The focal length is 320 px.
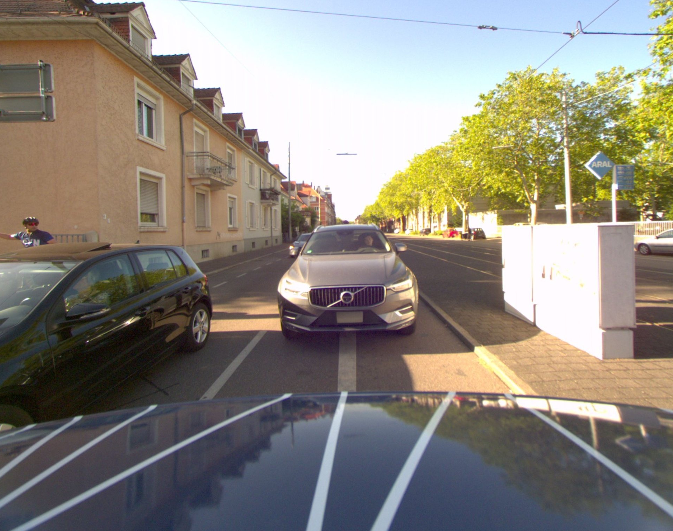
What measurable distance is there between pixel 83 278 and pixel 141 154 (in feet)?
34.1

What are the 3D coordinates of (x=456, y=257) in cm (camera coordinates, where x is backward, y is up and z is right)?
(-1571, 44, 600)

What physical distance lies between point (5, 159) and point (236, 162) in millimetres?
12477

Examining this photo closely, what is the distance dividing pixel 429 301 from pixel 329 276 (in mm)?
3339

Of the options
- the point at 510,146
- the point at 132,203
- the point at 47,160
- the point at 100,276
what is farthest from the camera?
the point at 510,146

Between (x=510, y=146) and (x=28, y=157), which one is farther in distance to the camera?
(x=510, y=146)

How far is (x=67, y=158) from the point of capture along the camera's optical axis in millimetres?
9137

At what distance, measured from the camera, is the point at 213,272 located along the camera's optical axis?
1325cm

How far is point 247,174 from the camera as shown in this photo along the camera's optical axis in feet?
74.1

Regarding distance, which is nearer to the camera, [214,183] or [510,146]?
[214,183]

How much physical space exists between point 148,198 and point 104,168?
8.17 feet

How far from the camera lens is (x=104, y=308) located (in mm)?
3230

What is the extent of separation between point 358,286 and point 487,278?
6.69 m

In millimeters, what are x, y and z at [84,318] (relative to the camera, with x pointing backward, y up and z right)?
(-3112, -483, -2350)

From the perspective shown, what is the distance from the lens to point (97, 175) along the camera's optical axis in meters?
9.27

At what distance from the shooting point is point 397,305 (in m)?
3.98

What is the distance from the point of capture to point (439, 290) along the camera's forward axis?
793 centimetres

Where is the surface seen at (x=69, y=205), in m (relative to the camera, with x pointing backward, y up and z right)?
(-9.32, 1.76, -7.72)

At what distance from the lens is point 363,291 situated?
385cm

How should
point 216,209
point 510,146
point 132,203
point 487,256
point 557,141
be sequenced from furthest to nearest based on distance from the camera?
point 557,141 > point 510,146 > point 216,209 > point 487,256 > point 132,203

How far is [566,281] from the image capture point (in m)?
3.61

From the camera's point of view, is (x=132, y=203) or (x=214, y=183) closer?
(x=132, y=203)

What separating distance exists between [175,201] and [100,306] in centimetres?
1149
